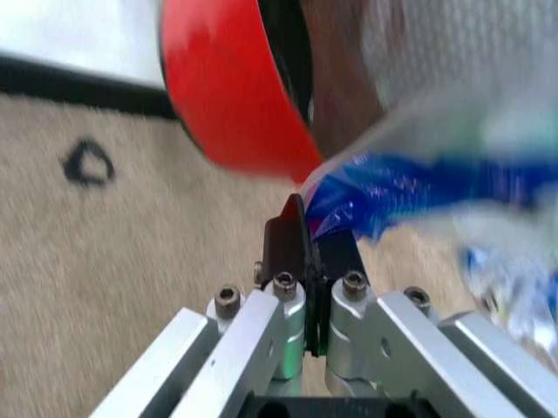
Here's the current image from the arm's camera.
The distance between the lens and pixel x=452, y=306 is 625 millimeters.
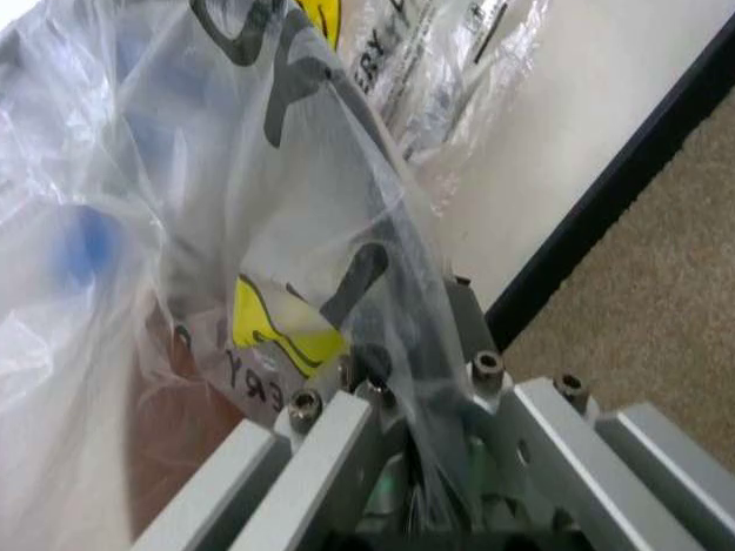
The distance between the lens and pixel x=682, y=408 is 322 millimeters.
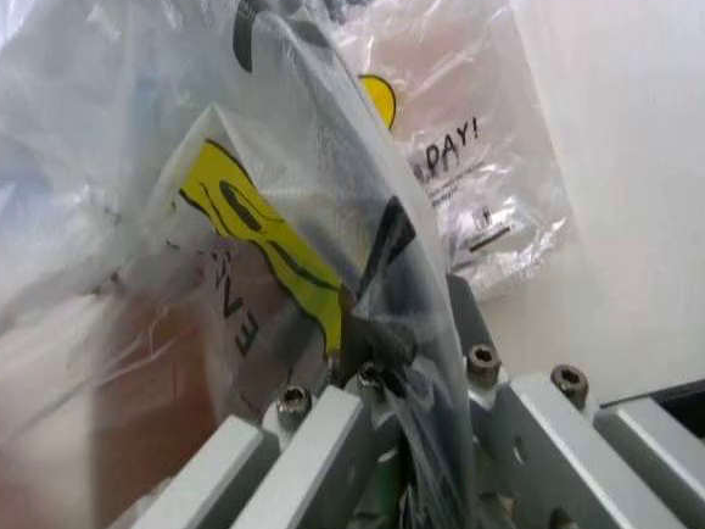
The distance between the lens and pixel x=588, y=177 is 348 millimeters.
